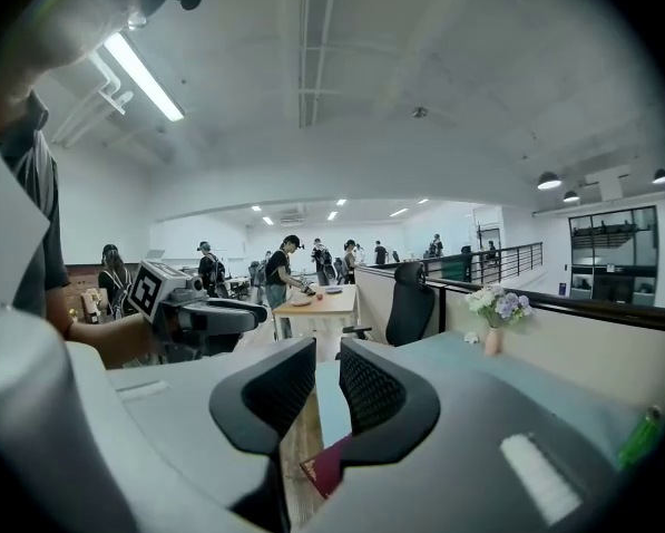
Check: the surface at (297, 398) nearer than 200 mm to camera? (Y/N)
Y
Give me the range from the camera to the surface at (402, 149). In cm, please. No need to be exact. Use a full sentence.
The z-distance from the camera to the surface at (402, 149) is 235 cm.
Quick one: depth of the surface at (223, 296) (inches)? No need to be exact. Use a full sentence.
The camera sees the surface at (223, 296) at a depth of 140 in.
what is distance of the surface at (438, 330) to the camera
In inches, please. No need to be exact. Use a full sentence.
Seen from the camera, the surface at (438, 330) lies at a depth of 37 in.
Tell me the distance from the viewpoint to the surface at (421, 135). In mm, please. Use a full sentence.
The depth of the surface at (421, 135) is 2295 mm.
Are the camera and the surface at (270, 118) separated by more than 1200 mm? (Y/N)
Y
